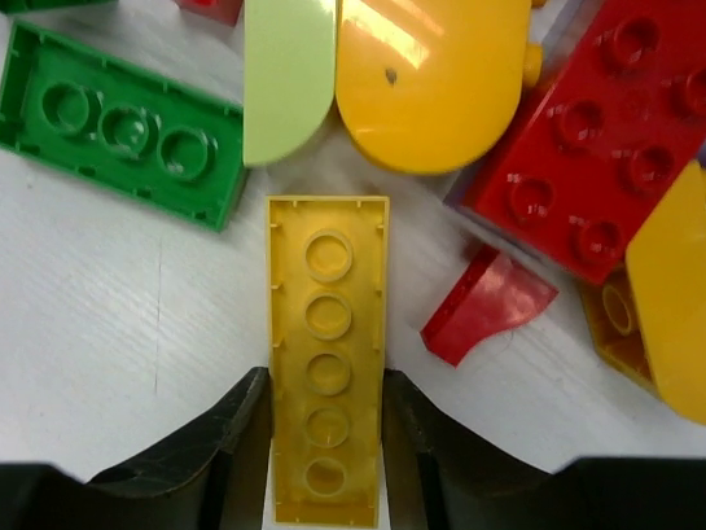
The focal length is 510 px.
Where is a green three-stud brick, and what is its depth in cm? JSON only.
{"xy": [117, 126], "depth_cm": 13.2}
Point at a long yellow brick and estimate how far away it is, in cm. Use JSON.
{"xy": [328, 324], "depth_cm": 13.7}
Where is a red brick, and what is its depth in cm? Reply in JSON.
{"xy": [609, 130], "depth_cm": 9.6}
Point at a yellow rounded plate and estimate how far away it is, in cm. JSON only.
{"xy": [428, 65], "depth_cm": 10.1}
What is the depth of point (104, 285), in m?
0.148
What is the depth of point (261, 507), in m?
0.122
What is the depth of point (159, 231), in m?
0.144
